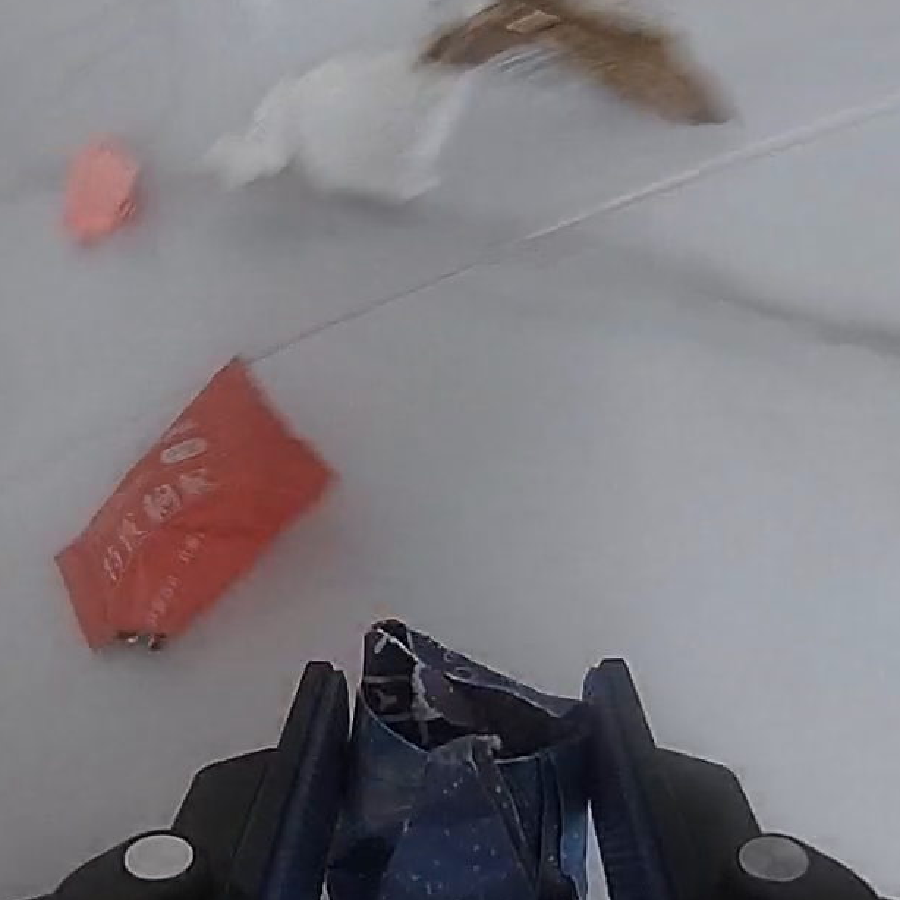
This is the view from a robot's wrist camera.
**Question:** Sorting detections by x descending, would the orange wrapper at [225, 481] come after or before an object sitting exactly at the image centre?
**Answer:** after

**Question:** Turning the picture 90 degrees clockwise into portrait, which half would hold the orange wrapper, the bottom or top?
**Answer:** top

